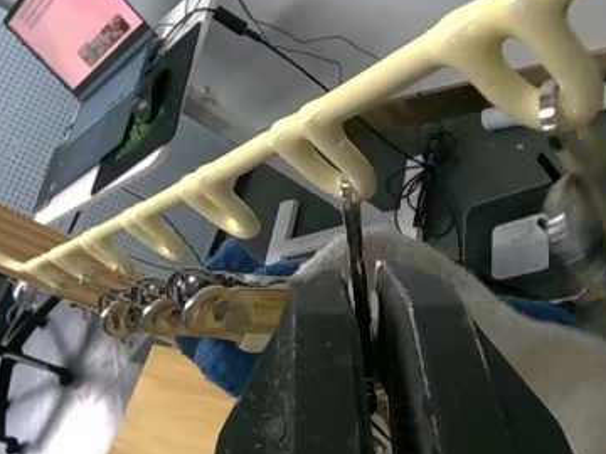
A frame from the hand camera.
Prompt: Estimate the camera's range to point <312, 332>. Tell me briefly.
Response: Looks like 7.7 centimetres.

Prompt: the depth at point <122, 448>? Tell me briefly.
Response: Its depth is about 62.3 centimetres.

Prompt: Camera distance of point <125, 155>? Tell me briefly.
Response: It's about 110.0 centimetres away.

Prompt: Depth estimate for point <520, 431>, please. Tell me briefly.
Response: Depth: 6.7 centimetres.

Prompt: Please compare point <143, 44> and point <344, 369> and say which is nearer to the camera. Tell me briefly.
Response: It's point <344, 369>.

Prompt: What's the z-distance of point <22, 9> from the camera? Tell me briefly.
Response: It's about 133.9 centimetres away.

